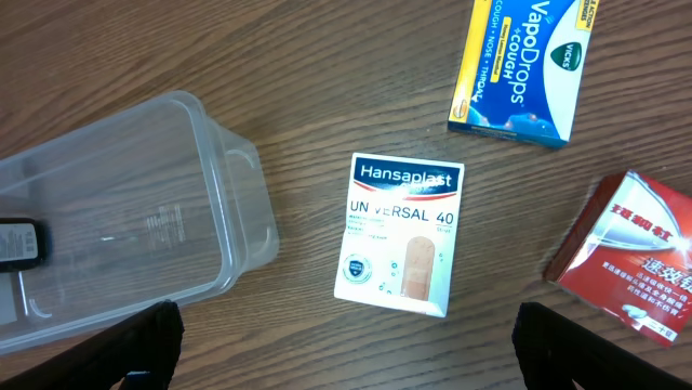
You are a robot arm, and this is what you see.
**distance left right from fingers to the red box at pixel (621, 264)? Roughly is fine.**
Right 174mm.

**Along the gripper's axis, how far is the red box at pixel (621, 264) ahead of the jaws? Roughly is fine.**
109mm.

**I need to center on the container at pixel (141, 189). Shift left or right?**
Left.

**what's the forward distance to the container at pixel (141, 189) from the fingertips along the gripper's pointing direction
Roughly is fine.**
240mm.

